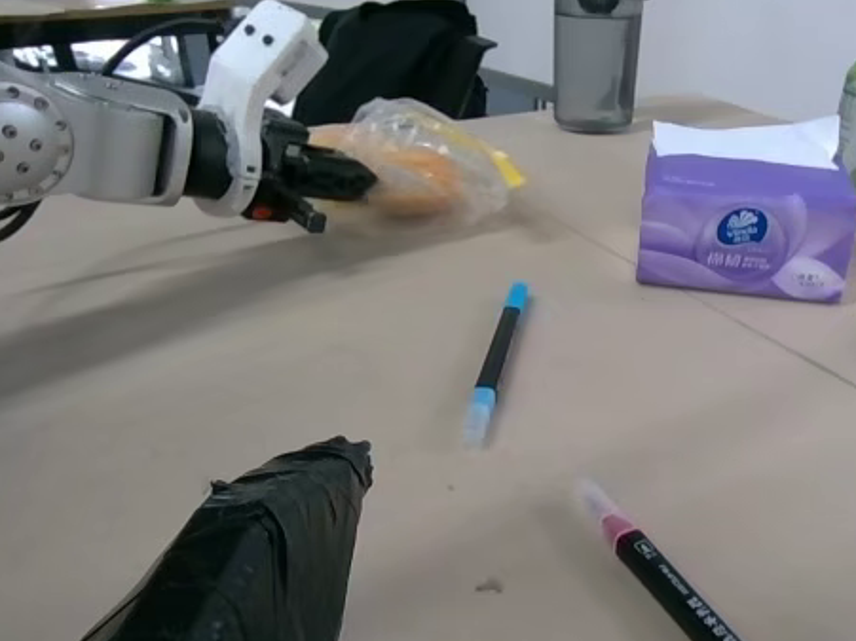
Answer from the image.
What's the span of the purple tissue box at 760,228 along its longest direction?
Best guess, 0.112 m.
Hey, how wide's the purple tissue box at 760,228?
Somewhere near 0.073 m.
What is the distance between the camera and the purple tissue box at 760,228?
Somewhere near 0.401 m.
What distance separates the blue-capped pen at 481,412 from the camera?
0.315 m from the camera.
